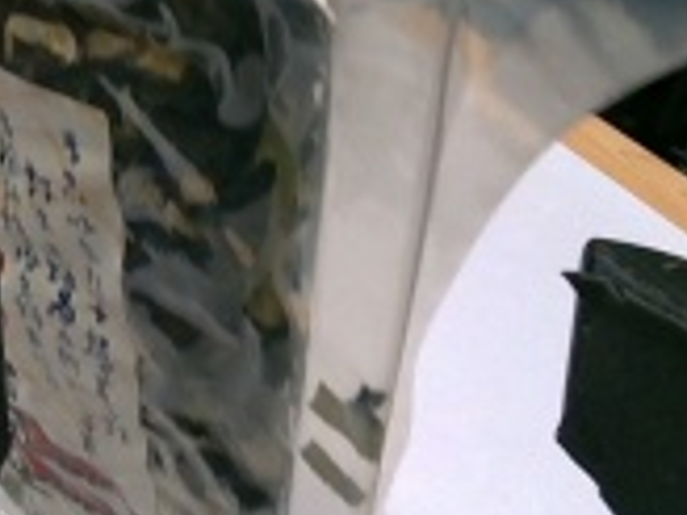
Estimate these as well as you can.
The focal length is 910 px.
Q1. How far back from the lens is point column 651, row 303?
A1. 3.6 inches

Q2. Depth of point column 647, row 458 from the viewer?
A2. 3.6 inches

Q3. depth from camera for point column 617, row 441
A3. 3.8 inches

Q4. Is it the case that point column 504, row 270 is closer to the camera than point column 441, row 512? True or false?
A4. false

